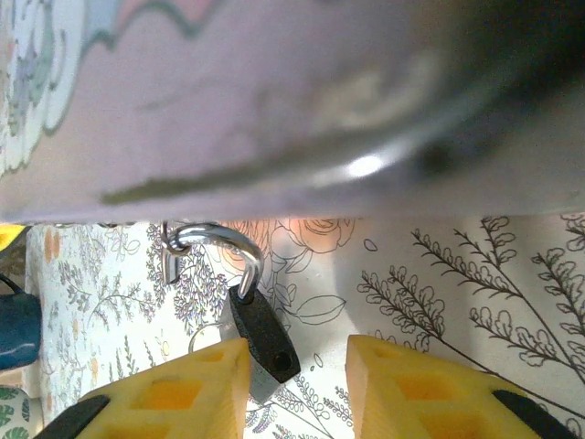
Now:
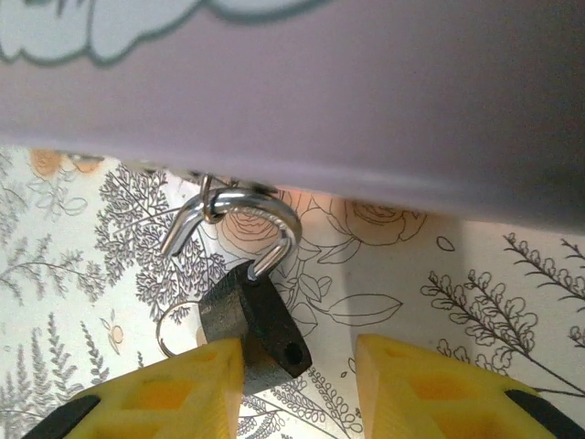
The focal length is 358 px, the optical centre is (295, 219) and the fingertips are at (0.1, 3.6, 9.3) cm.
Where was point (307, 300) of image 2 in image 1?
[281, 306]
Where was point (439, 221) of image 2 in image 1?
[363, 226]
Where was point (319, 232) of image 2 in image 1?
[284, 247]
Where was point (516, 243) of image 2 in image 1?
[421, 237]
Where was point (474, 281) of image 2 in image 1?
[394, 275]
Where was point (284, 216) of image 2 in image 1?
[241, 243]
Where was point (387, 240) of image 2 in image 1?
[329, 248]
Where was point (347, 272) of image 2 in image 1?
[306, 278]
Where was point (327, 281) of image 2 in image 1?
[293, 287]
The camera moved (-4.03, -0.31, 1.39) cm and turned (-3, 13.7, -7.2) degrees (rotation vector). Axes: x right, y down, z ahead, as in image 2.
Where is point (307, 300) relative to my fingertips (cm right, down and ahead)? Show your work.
Match in image 1: (281, 306)
Lens distortion: small
Without the rotation = (281, 306) rotated by (3, -13.7, 7.2) degrees = (183, 282)
Disparity in x = 183 - 307 = -124 px
Pixels from centre = 183 - 295 = -112 px
Depth = (focal length × move right - pixels from centre × move ahead) / disparity = (358 × (-4.03) - (-112) × 1.39) / (-124) = (-1442.74 - (-155.68)) / (-124) = -1287.06 / (-124) = 10.4 cm
Right of the camera = (x - centre x) × depth / focal length = (307 - 295) × 10.4 / 358 = 0.3 cm
Down from the camera = (y - centre y) × depth / focal length = (300 - 219) × 10.4 / 358 = 2.4 cm
From the fingertips = (right, down, depth) - fingertips = (0.3, 2.4, 10.4) - (0.1, 3.6, 9.3) = (0.2, -1.2, 1.1) cm
Would the fingertips close on that exact spot? maybe
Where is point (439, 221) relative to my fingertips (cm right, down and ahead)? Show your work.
Match in image 1: (363, 226)
Lens distortion: small
Without the rotation = (363, 226) rotated by (3, -13.7, 7.2) degrees = (277, 210)
Disparity in x = 277 - 439 = -162 px
Pixels from centre = 277 - 295 = -18 px
Depth = (focal length × move right - pixels from centre × move ahead) / disparity = (358 × (-4.03) - (-18) × 1.39) / (-162) = (-1442.74 - (-25.02)) / (-162) = -1417.72 / (-162) = 8.8 cm
Right of the camera = (x - centre x) × depth / focal length = (439 - 295) × 8.8 / 358 = 3.5 cm
Down from the camera = (y - centre y) × depth / focal length = (221 - 219) × 8.8 / 358 = 0.0 cm
From the fingertips = (right, down, depth) - fingertips = (3.5, 0.0, 8.8) - (0.1, 3.6, 9.3) = (3.4, -3.6, -0.5) cm
Would the fingertips close on that exact spot? no
